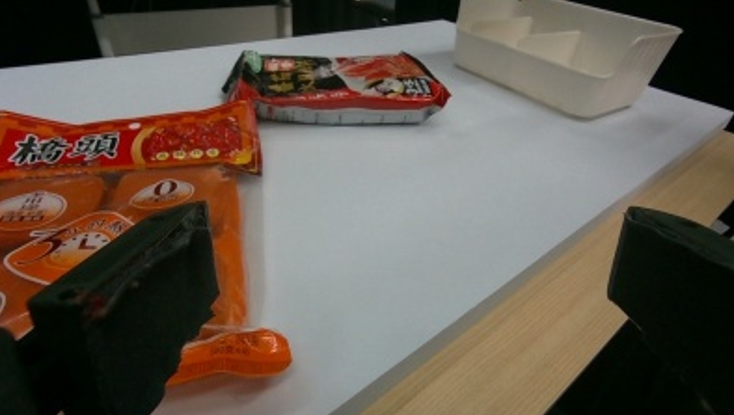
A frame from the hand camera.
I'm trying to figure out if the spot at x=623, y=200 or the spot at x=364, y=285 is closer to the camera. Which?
the spot at x=364, y=285
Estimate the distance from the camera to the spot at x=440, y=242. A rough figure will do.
around 26cm
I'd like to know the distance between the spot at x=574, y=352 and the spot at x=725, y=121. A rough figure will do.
around 45cm
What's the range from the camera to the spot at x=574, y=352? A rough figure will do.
around 22cm
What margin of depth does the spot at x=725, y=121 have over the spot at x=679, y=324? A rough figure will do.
around 41cm
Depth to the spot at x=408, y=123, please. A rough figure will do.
around 40cm
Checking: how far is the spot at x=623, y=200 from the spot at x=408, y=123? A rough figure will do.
around 20cm
